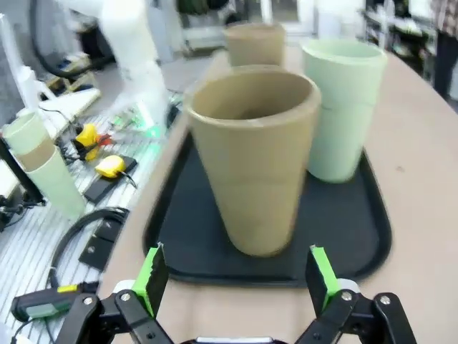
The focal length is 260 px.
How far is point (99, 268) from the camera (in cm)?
40.3
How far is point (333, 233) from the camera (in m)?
0.25
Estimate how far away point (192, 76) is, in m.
3.07
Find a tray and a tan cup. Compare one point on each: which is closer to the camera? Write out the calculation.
Tray: pixel (342, 218), depth ≈ 26.3 cm
Tan cup: pixel (261, 159), depth ≈ 14.7 cm
Compare the depths: 14.7 < 26.3
Closer to the camera: tan cup
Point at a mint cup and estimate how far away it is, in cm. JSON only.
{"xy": [346, 68], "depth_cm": 19.1}
